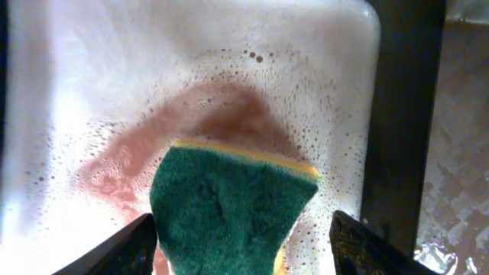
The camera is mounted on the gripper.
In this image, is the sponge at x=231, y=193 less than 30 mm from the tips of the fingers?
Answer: yep
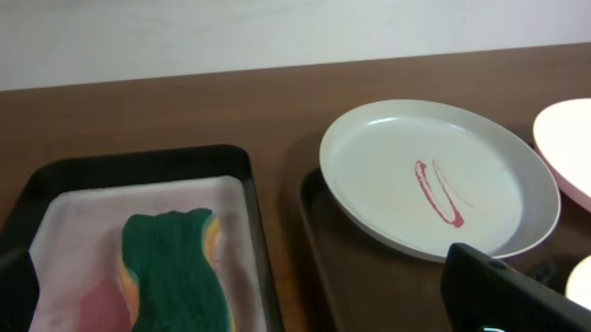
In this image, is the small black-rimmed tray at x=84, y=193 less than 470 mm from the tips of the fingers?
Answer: yep
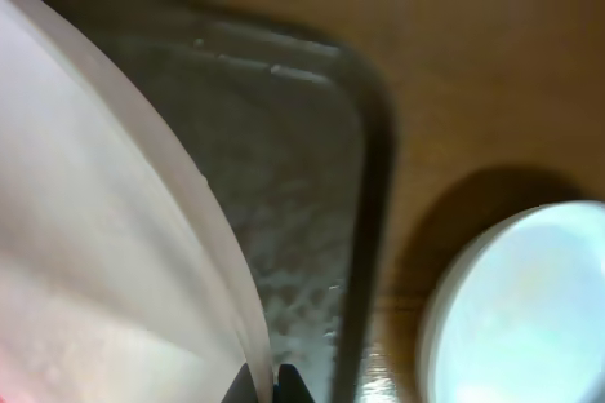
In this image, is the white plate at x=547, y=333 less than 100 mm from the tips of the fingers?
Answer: nope
